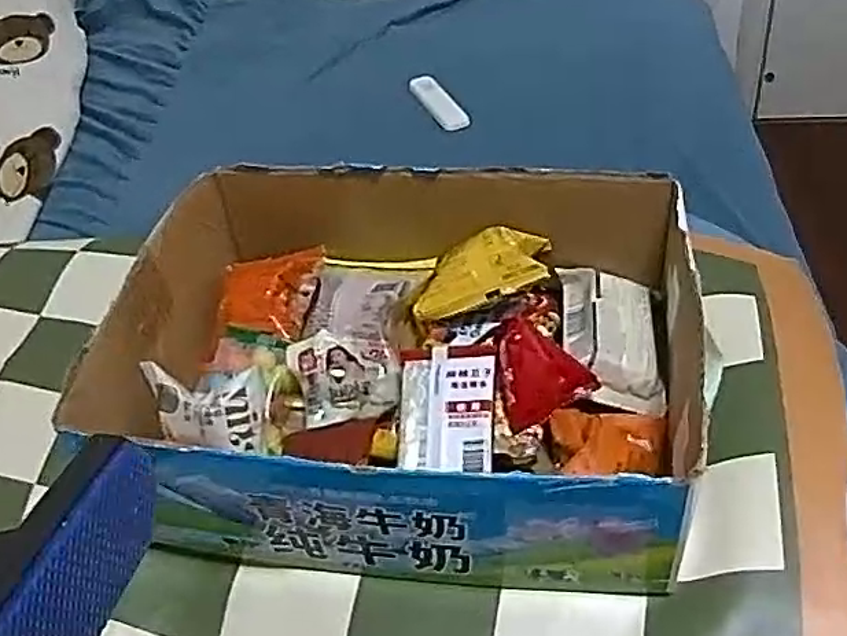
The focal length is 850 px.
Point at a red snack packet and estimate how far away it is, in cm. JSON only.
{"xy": [540, 372], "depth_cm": 46.9}
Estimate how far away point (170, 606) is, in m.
0.42
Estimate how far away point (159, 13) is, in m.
1.62
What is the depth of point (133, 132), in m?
1.36
